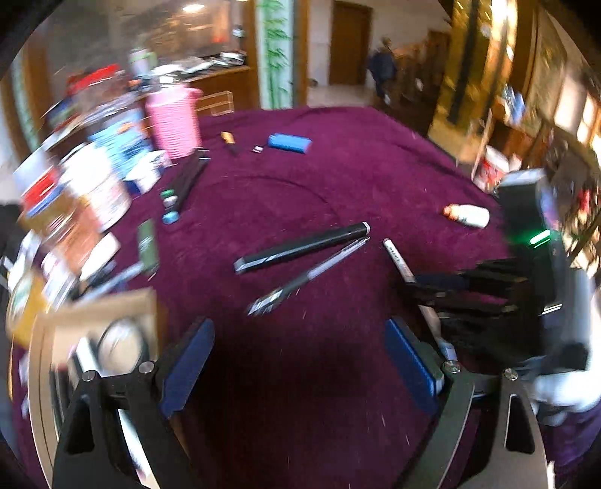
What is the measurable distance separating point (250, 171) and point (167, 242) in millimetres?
167

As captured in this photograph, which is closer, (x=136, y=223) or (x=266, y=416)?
(x=266, y=416)

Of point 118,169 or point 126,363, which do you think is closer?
point 126,363

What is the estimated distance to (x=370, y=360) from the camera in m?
0.172

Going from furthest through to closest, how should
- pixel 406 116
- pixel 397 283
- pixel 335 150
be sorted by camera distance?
pixel 406 116 → pixel 335 150 → pixel 397 283

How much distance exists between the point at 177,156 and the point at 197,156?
0.053 meters

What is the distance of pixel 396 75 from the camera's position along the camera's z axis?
215.2 cm

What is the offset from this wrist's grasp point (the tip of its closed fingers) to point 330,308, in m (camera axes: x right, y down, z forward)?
(0.028, 0.015, 0.072)

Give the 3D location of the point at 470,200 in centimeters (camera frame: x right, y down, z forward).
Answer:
(29.8, -9.2, 31.5)

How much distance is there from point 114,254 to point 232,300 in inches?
7.26

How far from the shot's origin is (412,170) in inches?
14.16

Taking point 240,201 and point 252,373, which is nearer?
point 252,373

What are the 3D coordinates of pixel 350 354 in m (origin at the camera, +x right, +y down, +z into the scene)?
(0.042, 0.084, 0.176)

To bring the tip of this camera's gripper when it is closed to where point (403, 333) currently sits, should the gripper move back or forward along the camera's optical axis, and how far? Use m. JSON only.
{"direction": "back", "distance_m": 0.039}

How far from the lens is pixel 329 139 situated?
16.33 inches

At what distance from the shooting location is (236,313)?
0.643ft

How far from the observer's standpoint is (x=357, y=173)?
13.40 inches

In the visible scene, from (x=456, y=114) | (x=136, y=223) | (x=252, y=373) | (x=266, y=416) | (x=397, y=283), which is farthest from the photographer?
(x=456, y=114)

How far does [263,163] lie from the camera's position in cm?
35.3

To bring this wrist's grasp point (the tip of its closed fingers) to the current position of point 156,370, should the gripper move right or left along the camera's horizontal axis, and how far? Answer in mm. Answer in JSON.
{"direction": "left", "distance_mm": 53}

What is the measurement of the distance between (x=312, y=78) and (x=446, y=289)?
4750 mm

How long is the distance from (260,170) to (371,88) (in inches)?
187.02

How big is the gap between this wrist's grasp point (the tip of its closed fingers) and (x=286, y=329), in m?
0.067

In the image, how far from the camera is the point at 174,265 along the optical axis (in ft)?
0.737

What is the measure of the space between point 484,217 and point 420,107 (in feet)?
9.694

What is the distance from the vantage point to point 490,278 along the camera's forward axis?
0.145 meters

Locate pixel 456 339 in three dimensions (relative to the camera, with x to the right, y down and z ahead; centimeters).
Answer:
(10.2, 5.6, 11.7)
